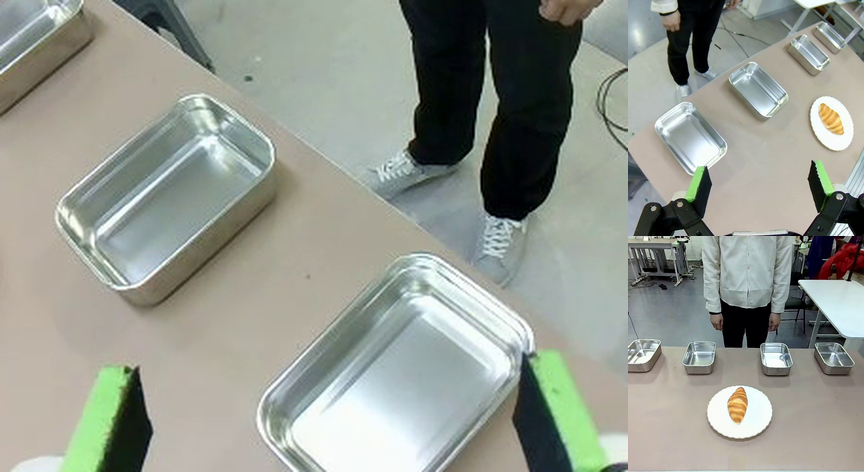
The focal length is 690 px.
Find the real distance, not the image one, between point column 447, row 137 and the bench seen at column 31, row 289. Answer in a sentence.
The segment joining point column 447, row 137 and the bench seen at column 31, row 289 has a length of 108.7 cm.

From the camera, how far is the bench seen at column 31, row 289? Answer in a sentence.
The distance from the camera to the bench seen at column 31, row 289 is 60.6 cm.

In this picture, how far from the camera is point column 592, row 175? Answer in a sentence.
Seen from the camera, point column 592, row 175 lies at a depth of 158.1 cm.

Is point column 69, row 298 less than 30 cm from the camera?
no

Is the separation between point column 447, row 137 and the camera under 70 cm?
no

Point column 197, row 330 — depth? Answer in a sentence.
From the viewpoint of this photo, point column 197, row 330 is 56.3 cm away.

How much deeper does point column 215, row 14 sit in the image than point column 292, row 415? Answer in a sentence.
The additional distance from the camera to point column 215, row 14, beyond point column 292, row 415, is 157.3 cm.

distance camera point column 326, row 289
Answer in a sentence.
The distance from the camera to point column 326, row 289 is 56.4 cm.

